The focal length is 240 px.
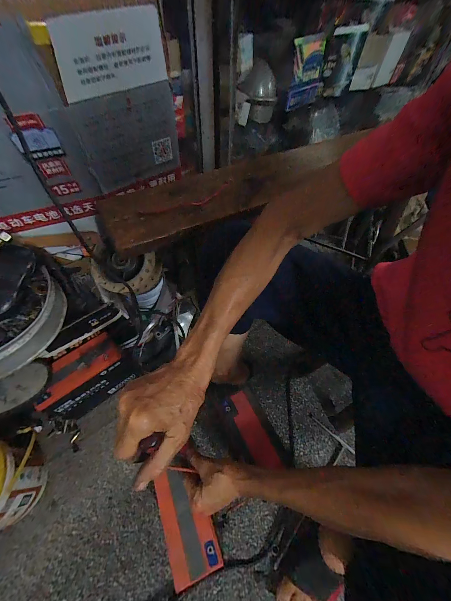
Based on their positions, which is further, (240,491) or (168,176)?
(168,176)

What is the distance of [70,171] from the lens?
453mm

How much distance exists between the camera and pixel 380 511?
0.769 feet

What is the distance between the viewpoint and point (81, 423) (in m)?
0.608

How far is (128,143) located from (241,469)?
0.615 m

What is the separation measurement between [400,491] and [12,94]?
68.6 centimetres

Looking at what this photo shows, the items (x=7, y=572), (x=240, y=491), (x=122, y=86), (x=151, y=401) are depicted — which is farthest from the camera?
(x=7, y=572)

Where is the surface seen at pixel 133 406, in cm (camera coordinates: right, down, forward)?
(-8.8, 10.0, 22.6)

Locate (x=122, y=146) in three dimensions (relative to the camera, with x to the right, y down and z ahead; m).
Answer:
(-0.204, -0.305, 0.472)

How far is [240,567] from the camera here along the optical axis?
47.8cm

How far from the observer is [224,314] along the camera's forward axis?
0.276 m

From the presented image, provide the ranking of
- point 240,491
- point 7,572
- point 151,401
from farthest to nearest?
point 7,572 > point 240,491 > point 151,401

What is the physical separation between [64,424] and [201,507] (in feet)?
1.466

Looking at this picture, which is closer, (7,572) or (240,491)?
(240,491)

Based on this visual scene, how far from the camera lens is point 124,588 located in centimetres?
45.9

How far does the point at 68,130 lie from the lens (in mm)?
404

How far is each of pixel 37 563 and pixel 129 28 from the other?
38.71 inches

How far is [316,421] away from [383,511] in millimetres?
428

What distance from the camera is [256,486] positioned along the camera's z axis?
32.6 centimetres

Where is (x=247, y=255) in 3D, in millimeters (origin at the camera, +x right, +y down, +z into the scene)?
(27, -53, 286)

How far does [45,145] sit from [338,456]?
2.945 feet

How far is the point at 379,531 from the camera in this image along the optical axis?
0.227m

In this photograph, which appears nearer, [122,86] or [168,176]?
[122,86]
